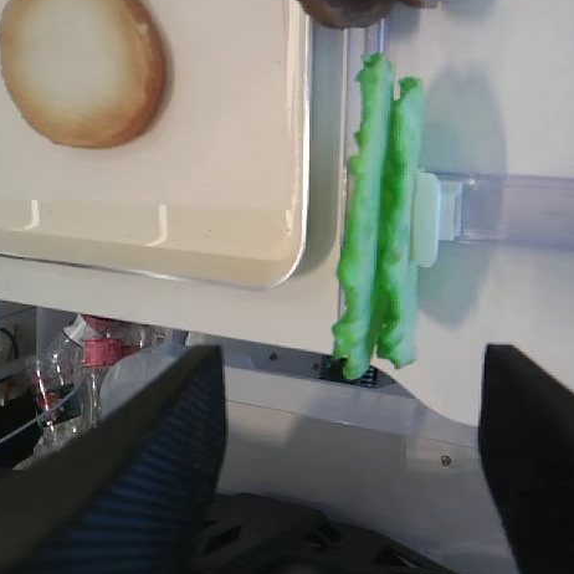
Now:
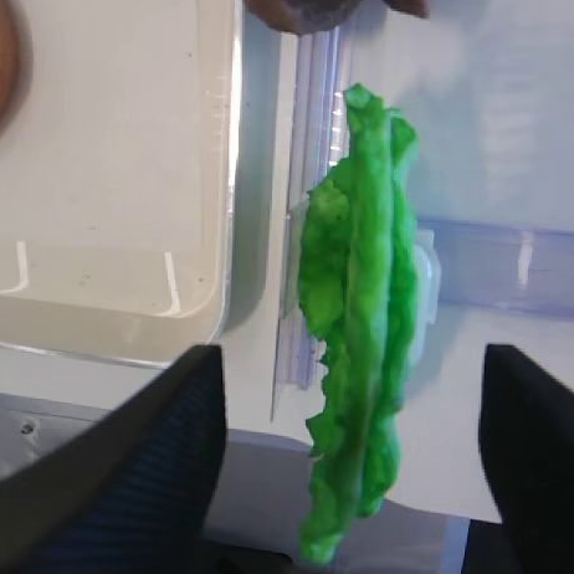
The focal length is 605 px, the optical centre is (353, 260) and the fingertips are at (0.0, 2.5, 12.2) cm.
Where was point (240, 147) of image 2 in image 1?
[311, 127]
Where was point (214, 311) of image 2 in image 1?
[294, 254]
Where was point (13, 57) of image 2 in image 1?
[161, 72]
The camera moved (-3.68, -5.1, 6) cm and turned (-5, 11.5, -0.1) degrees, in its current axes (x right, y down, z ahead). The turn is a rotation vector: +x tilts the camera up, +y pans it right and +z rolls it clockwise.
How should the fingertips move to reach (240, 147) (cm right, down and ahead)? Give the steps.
Same point in image 1: (311, 127)
Lens distortion: small
With the camera's turn undone = (311, 127) rotated by (5, -11.5, 0.1) degrees = (183, 64)
Parallax in y = 64 - 147 = -83 px
Pixels from centre = 64 - 260 = -196 px
Depth = (focal length * move down - pixels from centre * move ahead) / parallax = (605 * (-5.1) - (-196) * 6) / (-83) = (-3085.5 - (-1176)) / (-83) = -1909.5 / (-83) = 23.0 cm
Right of the camera = (x - centre x) * depth / focal length = (240 - 353) * 23.0 / 605 = -4.3 cm
Down from the camera = (y - centre y) * depth / focal length = (147 - 260) * 23.0 / 605 = -4.3 cm
Offset = (right, down, depth) - fingertips = (-4.3, -4.3, 23.0) - (0.0, 2.5, 12.2) = (-4.3, -6.8, 10.8) cm
Would the fingertips close on that exact spot? no
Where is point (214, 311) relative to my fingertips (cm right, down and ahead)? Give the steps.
Same point in image 1: (294, 254)
Lens distortion: small
With the camera's turn undone = (294, 254) rotated by (5, -11.5, 0.1) degrees = (167, 199)
Parallax in y = 199 - 311 = -112 px
Pixels from centre = 199 - 260 = -61 px
Depth = (focal length * move down - pixels from centre * move ahead) / parallax = (605 * (-5.1) - (-61) * 6) / (-112) = (-3085.5 - (-366)) / (-112) = -2719.5 / (-112) = 24.3 cm
Right of the camera = (x - centre x) * depth / focal length = (214 - 353) * 24.3 / 605 = -5.6 cm
Down from the camera = (y - centre y) * depth / focal length = (311 - 260) * 24.3 / 605 = 2.0 cm
Offset = (right, down, depth) - fingertips = (-5.6, 2.0, 24.3) - (0.0, 2.5, 12.2) = (-5.6, -0.5, 12.1) cm
Would the fingertips close on that exact spot? no
